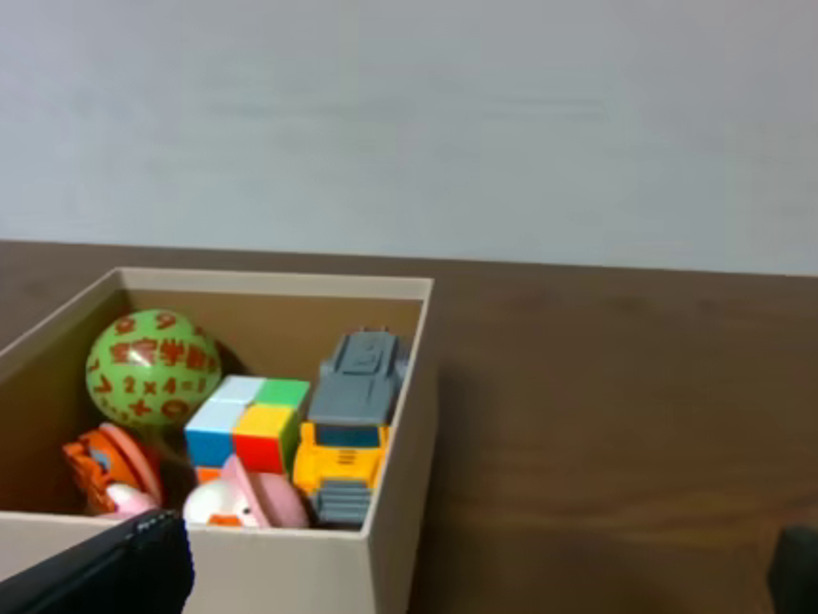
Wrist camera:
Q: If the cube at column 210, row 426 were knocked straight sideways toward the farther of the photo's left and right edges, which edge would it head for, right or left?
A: Right
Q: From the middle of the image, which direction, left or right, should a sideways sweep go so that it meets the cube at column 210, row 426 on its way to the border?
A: Left
